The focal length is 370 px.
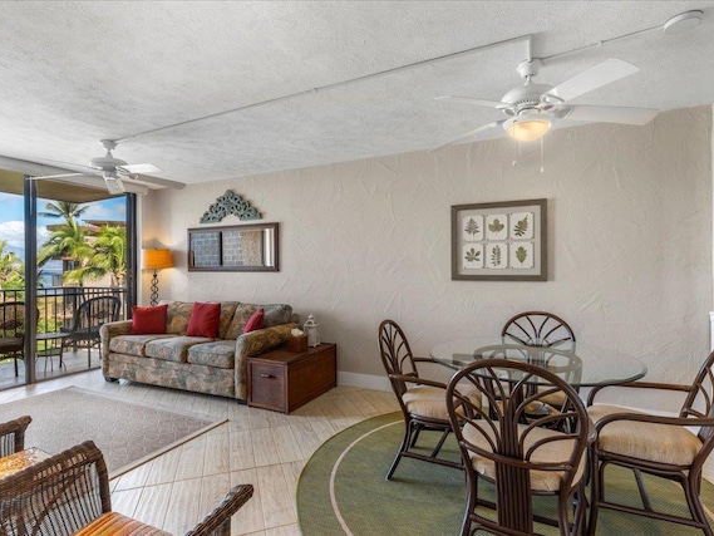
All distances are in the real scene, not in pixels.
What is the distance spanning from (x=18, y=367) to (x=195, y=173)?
315 cm

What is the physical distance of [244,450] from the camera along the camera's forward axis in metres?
2.75

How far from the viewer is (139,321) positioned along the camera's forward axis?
452cm

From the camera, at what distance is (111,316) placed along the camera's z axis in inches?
209

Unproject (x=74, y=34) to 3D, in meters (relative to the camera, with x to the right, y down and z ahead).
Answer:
(-1.45, -1.20, 1.91)

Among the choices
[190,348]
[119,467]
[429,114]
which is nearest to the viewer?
[119,467]

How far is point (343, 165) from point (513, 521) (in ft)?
11.7

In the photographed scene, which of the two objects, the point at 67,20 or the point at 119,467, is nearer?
the point at 67,20

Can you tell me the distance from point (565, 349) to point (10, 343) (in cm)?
557

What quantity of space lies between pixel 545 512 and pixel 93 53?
3546 mm

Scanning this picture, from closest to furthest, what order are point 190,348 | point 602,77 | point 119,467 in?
point 602,77 → point 119,467 → point 190,348

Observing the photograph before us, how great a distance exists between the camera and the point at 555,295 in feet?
11.0

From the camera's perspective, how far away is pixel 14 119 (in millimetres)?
2963

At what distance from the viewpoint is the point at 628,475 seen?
2.40 metres

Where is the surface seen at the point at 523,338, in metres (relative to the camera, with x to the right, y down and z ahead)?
(1.53, 0.65, 3.45)

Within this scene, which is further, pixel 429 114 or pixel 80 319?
pixel 80 319

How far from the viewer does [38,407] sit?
3562 mm

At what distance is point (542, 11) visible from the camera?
178cm

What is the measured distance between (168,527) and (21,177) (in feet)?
14.6

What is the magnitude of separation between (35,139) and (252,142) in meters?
1.97

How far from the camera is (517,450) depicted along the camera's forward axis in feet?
5.05

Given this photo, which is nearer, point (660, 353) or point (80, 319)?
point (660, 353)

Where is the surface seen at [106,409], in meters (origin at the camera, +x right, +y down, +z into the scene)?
(-2.36, 1.33, 3.50)
